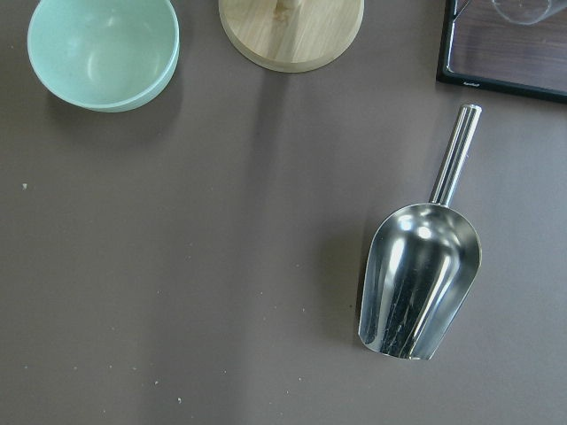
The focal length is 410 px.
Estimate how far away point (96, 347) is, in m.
0.385
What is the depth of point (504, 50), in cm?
42.1
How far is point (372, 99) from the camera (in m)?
0.420
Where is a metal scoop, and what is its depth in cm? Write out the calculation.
Location: (423, 257)
Edges: (392, 213), (480, 252)
Size in pixels = sqrt((480 - 392)^2 + (252 - 213)^2) = 96 px
Physical size: about 8.4 cm
Distance = focal length * physical size / size in pixels = 410 * 8.4 / 96 = 35.9 cm
